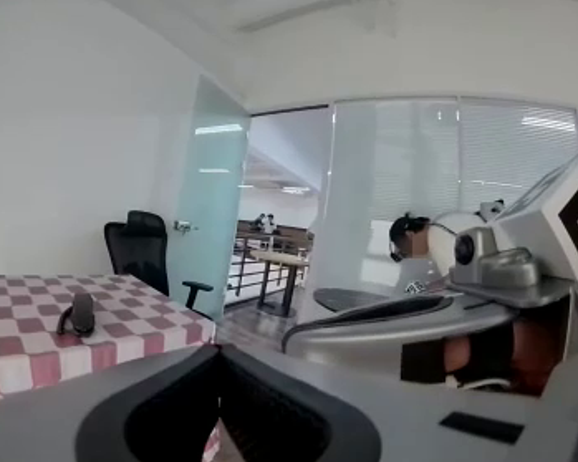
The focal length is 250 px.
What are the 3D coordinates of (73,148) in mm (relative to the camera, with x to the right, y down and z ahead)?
(-1248, -507, 1079)

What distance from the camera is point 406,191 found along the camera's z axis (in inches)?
81.52

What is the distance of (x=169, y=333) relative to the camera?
604 millimetres

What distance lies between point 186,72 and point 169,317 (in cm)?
200.8

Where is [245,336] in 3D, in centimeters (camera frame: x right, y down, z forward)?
(-40.1, 108.8, 243.9)

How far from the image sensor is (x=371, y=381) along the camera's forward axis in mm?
76

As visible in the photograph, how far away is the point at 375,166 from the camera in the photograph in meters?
2.164

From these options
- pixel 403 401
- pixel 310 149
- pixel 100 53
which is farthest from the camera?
pixel 310 149

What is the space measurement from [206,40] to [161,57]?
0.890 m

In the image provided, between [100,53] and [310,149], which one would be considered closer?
[100,53]

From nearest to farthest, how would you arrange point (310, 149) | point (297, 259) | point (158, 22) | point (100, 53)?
point (100, 53) → point (158, 22) → point (310, 149) → point (297, 259)

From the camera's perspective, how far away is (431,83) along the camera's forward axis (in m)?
1.956

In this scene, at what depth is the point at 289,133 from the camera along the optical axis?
2.575m

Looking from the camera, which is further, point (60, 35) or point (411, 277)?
point (411, 277)

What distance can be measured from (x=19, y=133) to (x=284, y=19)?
2870 mm

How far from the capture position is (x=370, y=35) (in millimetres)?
2120

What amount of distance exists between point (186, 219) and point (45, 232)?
112.0cm

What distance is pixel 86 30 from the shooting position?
960 mm

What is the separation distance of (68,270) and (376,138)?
2.565 meters

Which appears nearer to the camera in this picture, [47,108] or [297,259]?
[47,108]

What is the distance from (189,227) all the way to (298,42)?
2293 millimetres

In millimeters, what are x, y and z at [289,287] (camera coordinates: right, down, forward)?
(13, 738, 3308)

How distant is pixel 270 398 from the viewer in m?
0.073
